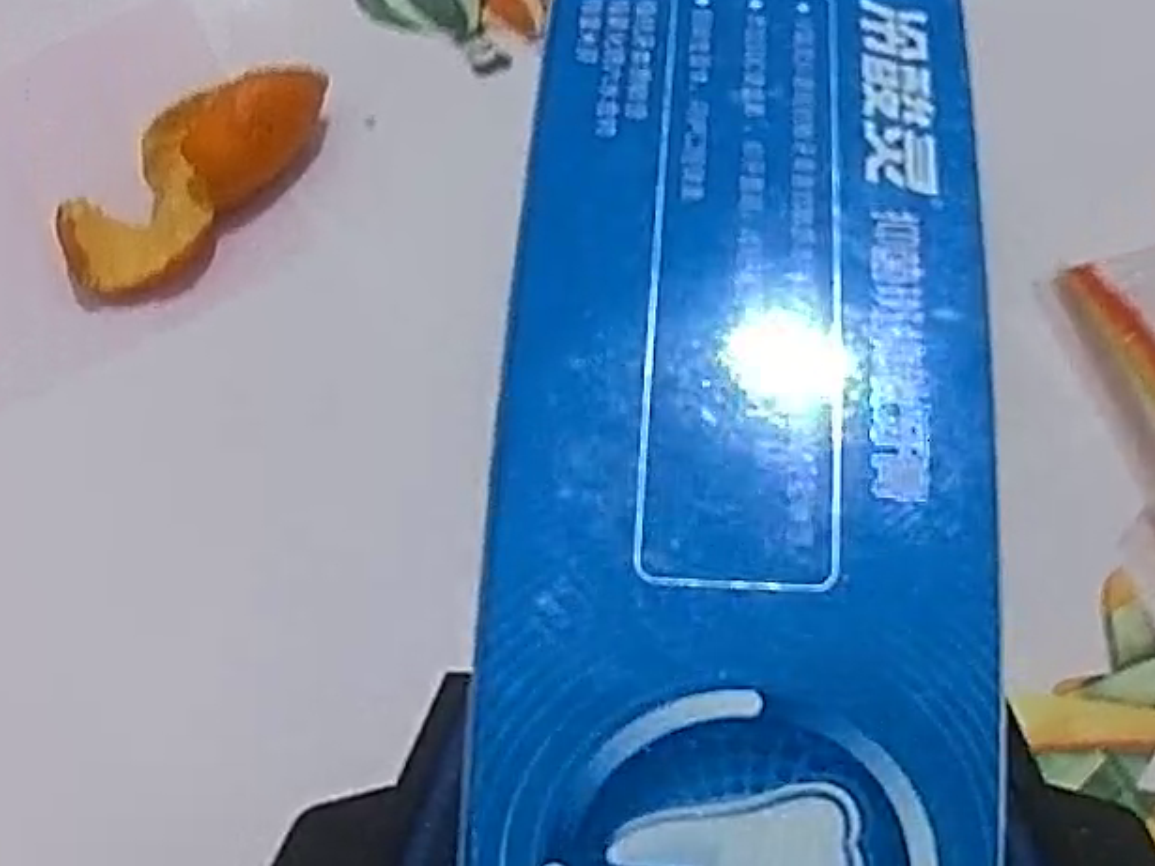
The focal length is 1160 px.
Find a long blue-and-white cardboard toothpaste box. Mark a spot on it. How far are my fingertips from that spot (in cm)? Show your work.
Where the fingertips would meet: pixel (701, 732), depth ~ 13.1 cm
Long blue-and-white cardboard toothpaste box: pixel (737, 703), depth ~ 9.4 cm
Forward = object depth - fingertip depth = 9.4 - 13.1 = -3.7 cm
Right of the fingertips ~ 0.3 cm
Down from the fingertips ~ -1.2 cm
Total distance = sqrt(forward**2 + right**2 + down**2) = sqrt((-3.7)**2 + 0.3**2 + (-1.2)**2) = 3.9 cm
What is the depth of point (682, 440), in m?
0.102
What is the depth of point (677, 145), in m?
0.113
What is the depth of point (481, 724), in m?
0.093
